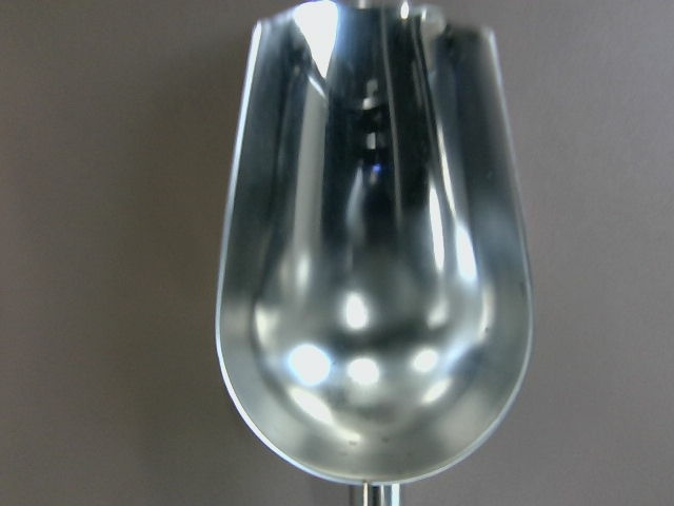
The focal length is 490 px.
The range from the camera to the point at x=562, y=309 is 204 mm.
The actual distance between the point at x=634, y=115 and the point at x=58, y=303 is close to 235 mm.
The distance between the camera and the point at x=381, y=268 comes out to 179 mm.
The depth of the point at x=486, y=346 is 187 mm.
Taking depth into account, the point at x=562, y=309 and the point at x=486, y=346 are 43 mm apart.
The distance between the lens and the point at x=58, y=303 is 192 mm.
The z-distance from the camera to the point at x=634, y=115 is 185 mm.
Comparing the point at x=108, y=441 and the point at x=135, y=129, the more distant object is the point at x=108, y=441.
